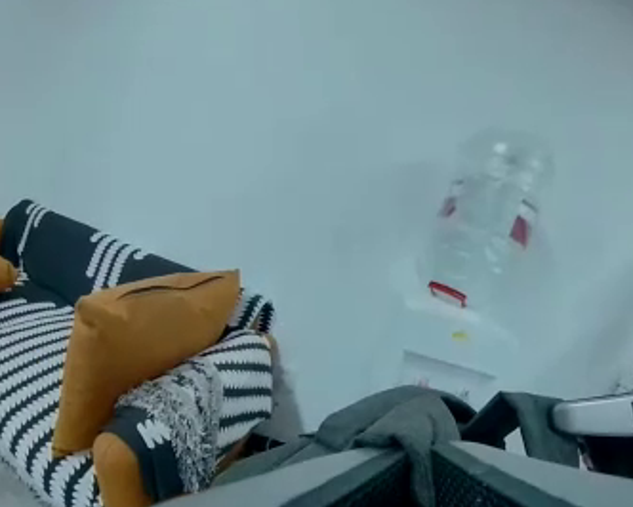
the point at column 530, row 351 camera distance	79.7 cm
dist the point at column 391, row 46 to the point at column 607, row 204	100.9 cm
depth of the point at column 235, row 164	109.1 cm
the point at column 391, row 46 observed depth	95.3 cm
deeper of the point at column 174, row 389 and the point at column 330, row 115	the point at column 330, row 115
